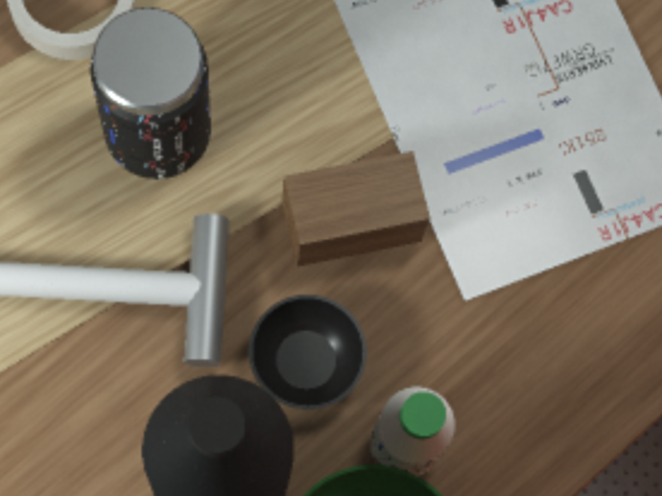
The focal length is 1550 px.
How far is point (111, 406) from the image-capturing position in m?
1.125

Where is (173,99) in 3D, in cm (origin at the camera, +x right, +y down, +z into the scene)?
(-10.6, -10.0, 104.6)

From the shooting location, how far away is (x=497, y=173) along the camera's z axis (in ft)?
3.916

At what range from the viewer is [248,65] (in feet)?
3.961

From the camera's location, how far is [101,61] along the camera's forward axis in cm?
105.1

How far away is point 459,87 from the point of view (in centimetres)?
121.2

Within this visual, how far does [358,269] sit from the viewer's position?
1.167m

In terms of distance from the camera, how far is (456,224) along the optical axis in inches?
46.45

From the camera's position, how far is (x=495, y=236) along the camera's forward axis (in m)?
1.179

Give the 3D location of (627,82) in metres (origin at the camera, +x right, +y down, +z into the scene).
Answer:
(0.233, -0.130, 1.222)

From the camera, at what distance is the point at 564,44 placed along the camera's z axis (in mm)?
1228
